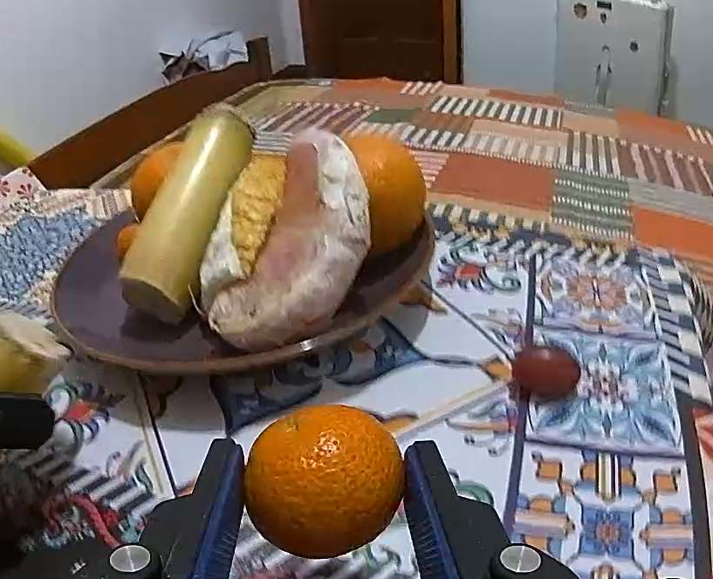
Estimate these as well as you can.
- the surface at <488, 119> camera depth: 1042 millimetres
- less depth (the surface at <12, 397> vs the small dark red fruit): the surface at <12, 397>
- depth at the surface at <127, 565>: 69 millimetres
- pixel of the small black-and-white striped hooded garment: not in frame
